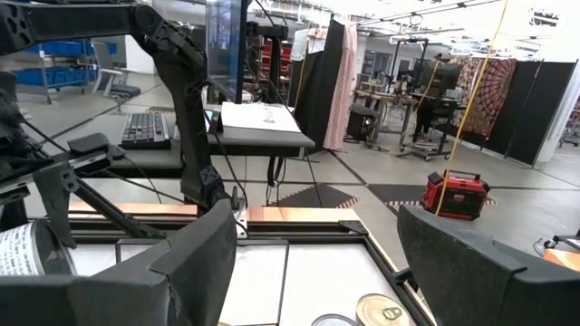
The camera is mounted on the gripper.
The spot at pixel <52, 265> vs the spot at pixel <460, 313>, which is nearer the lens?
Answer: the spot at pixel <460, 313>
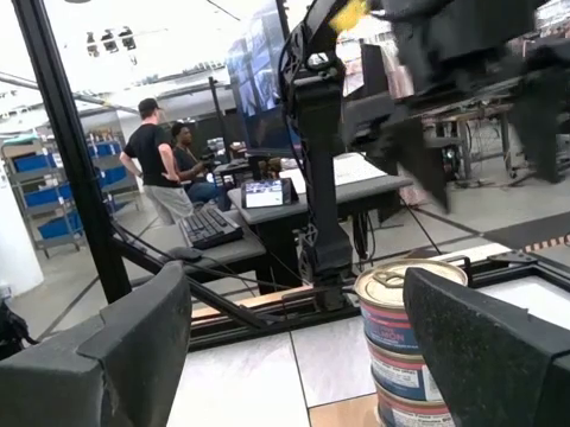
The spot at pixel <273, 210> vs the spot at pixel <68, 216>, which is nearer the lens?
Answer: the spot at pixel <273, 210>
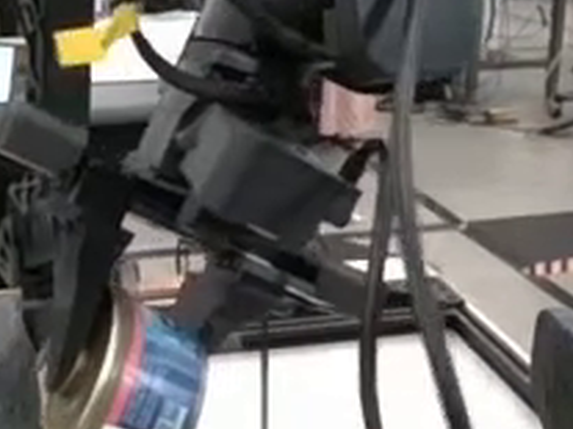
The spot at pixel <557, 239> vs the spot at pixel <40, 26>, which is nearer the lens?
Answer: the spot at pixel <40, 26>
